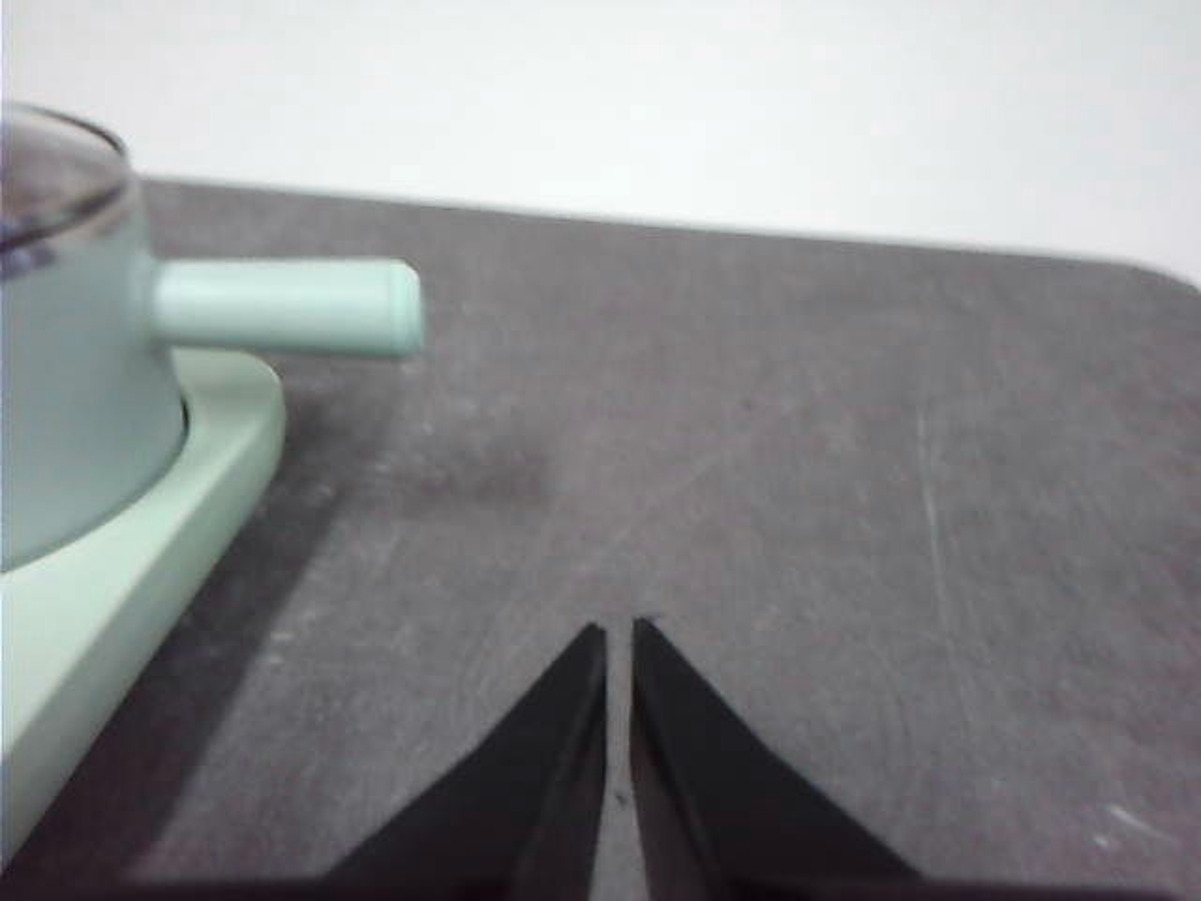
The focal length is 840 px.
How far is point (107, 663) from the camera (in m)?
0.23
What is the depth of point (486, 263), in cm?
60.9
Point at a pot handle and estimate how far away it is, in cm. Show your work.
Location: (357, 308)
Endpoints: (151, 308), (421, 308)
Span in the image = 421 - 151 = 270 px
Actual span: about 7.9 cm
Distance from the camera = focal length * actual span / span in the image = 840 * 7.9 / 270 = 24.6 cm
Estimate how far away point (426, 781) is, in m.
0.26
